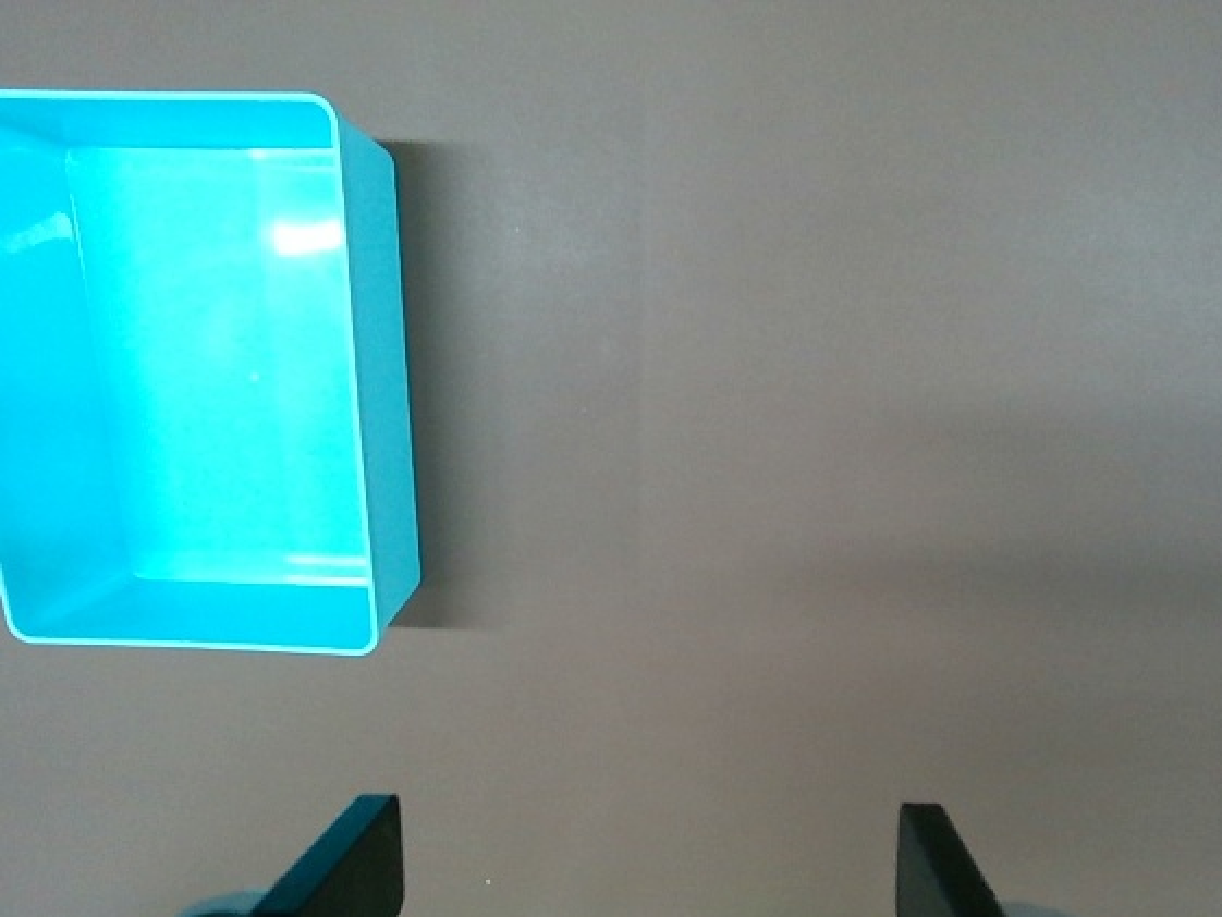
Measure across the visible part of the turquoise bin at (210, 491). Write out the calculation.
Real span ≈ 32.9 cm
Edges: (210, 94), (210, 645)
Span in pixels = 645 − 94 = 551 px
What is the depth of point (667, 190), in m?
0.548
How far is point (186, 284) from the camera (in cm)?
57.7
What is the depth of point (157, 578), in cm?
62.5
